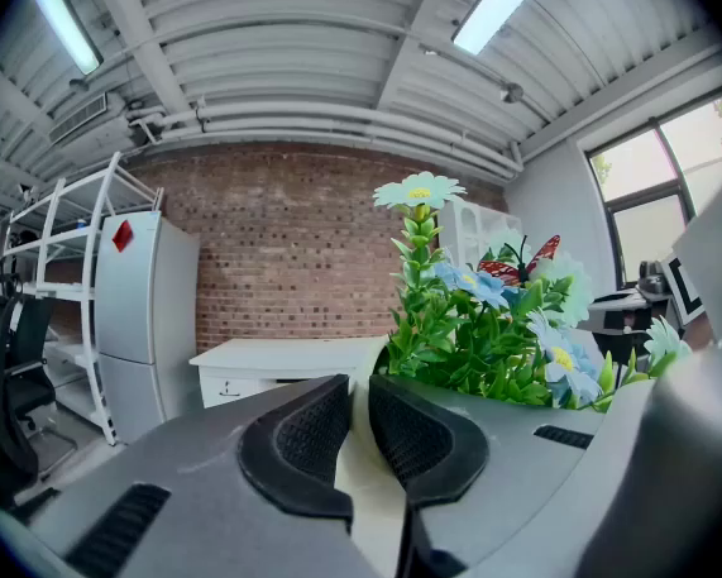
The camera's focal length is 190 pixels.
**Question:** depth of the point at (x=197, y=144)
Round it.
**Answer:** 1.2 m

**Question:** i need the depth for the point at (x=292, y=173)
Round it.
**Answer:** 1.4 m

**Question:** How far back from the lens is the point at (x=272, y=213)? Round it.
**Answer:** 1.4 m

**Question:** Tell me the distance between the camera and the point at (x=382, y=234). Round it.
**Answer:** 1.6 m

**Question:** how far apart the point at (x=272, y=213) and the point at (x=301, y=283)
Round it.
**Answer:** 0.6 m

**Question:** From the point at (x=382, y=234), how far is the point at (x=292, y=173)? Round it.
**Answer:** 0.9 m

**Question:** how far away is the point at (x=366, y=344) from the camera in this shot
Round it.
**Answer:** 1.3 m

